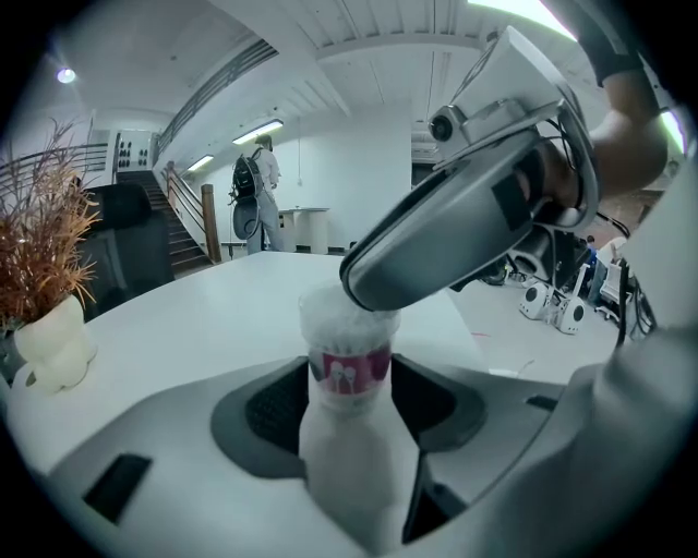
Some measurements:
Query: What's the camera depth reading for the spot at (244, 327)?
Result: It's about 0.6 ft away.
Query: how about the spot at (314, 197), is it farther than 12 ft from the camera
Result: No.
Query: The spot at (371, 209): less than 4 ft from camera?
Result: No.
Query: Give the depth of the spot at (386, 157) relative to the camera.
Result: About 7.0 ft from the camera.
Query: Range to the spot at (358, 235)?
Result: Its depth is about 8.8 ft.
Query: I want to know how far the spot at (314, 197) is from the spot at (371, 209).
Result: They're about 3.4 ft apart.
